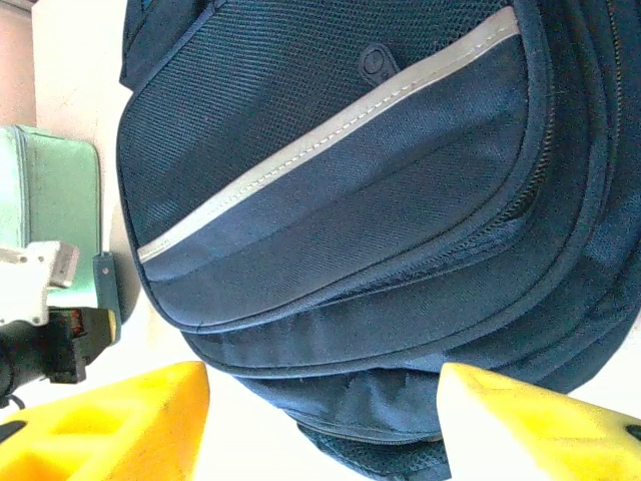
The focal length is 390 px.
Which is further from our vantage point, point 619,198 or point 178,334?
point 178,334

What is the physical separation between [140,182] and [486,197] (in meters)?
0.204

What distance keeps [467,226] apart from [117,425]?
0.337 ft

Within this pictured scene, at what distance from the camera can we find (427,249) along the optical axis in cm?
13.0

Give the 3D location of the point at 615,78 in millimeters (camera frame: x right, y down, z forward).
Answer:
(102, -56, 134)

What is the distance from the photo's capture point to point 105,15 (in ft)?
1.643

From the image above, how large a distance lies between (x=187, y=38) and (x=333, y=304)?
16.9 cm

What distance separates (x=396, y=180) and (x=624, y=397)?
0.571 ft

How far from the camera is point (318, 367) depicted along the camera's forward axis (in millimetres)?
180

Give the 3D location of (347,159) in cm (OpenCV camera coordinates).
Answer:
(1.0, -2.9, 14.4)

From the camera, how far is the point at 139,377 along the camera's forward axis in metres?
0.082

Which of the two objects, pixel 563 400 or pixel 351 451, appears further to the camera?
pixel 351 451

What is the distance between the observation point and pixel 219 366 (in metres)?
0.224

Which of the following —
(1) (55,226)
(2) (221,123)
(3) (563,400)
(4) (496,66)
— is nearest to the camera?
(3) (563,400)

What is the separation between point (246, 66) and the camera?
7.28 inches

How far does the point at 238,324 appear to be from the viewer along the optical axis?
192mm

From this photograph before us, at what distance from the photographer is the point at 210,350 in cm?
22.8
